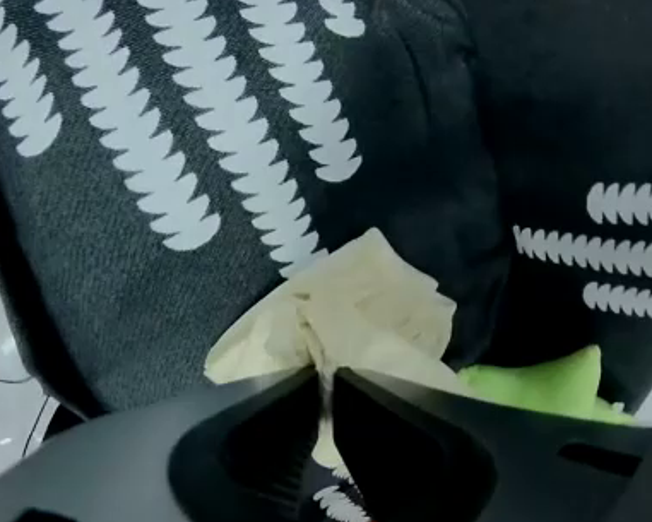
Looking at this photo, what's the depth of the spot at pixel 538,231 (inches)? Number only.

11.2

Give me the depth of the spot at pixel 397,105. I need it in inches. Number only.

8.2

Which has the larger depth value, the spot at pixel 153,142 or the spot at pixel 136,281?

spot at pixel 136,281

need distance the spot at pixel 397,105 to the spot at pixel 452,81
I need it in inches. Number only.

3.1

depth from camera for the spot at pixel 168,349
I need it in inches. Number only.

7.6

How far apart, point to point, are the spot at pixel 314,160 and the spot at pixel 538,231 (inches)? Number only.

12.0

